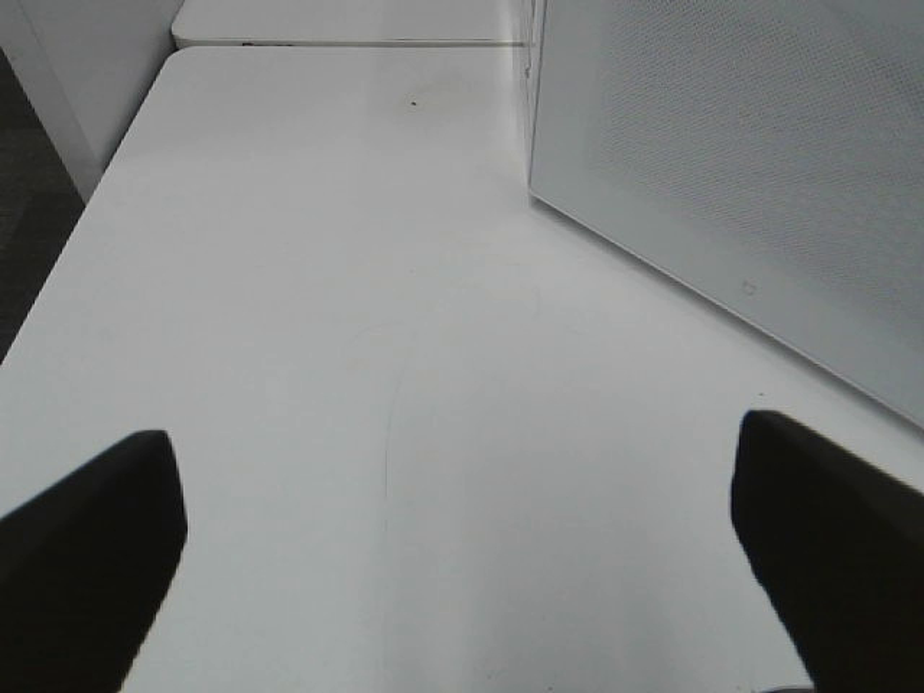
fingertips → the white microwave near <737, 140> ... 0.302 meters
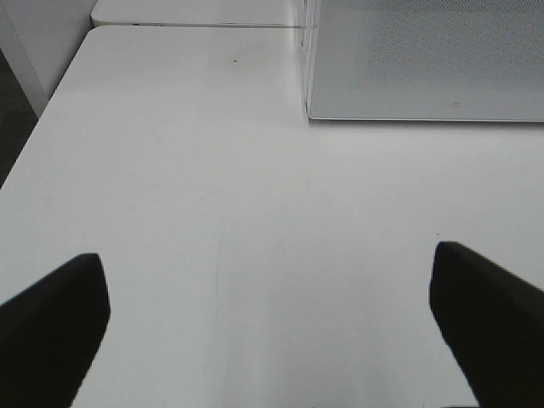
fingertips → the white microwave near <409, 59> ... 0.418 meters
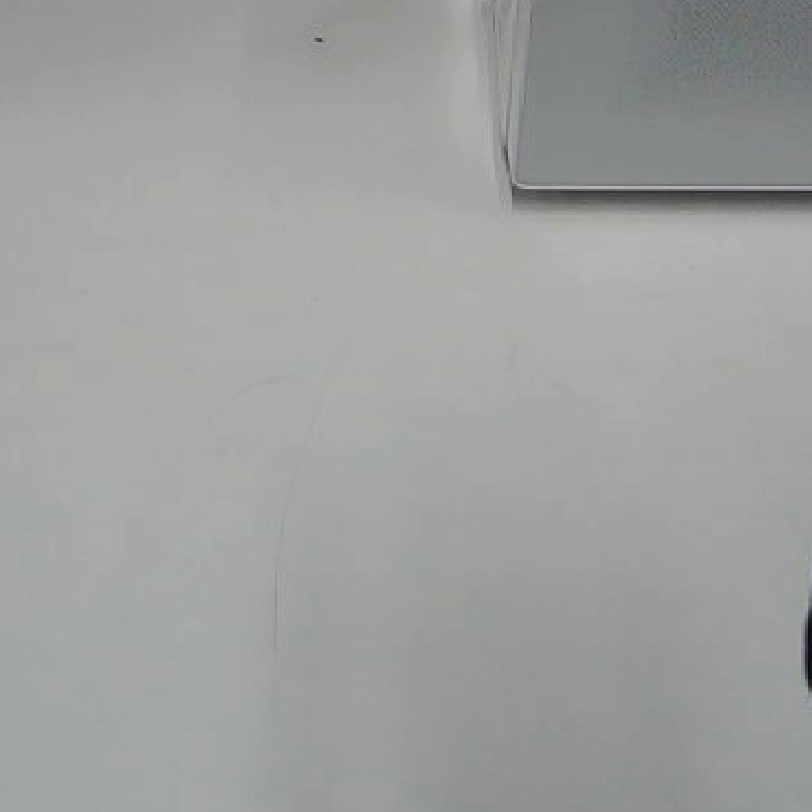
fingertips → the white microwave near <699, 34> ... 0.407 meters
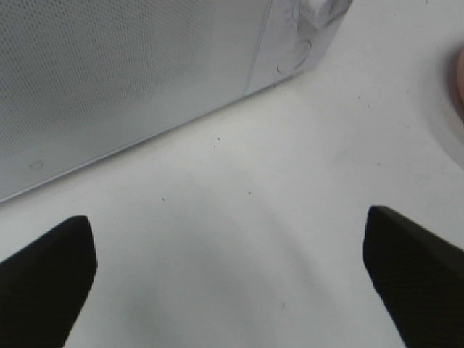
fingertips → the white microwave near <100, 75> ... 0.136 meters
